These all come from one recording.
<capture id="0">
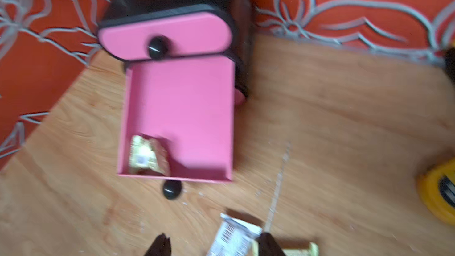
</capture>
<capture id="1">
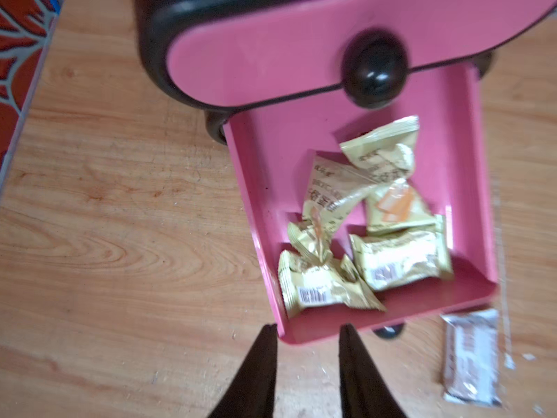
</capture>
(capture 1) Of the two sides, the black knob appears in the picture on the right.
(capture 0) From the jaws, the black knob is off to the left as seen in the photo.
